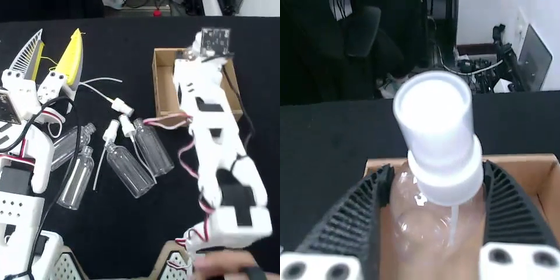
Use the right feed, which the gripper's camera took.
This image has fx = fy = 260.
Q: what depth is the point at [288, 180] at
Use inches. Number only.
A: 11.7
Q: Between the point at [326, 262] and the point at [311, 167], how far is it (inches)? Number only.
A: 9.7
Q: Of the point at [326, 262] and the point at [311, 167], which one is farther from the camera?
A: point at [311, 167]
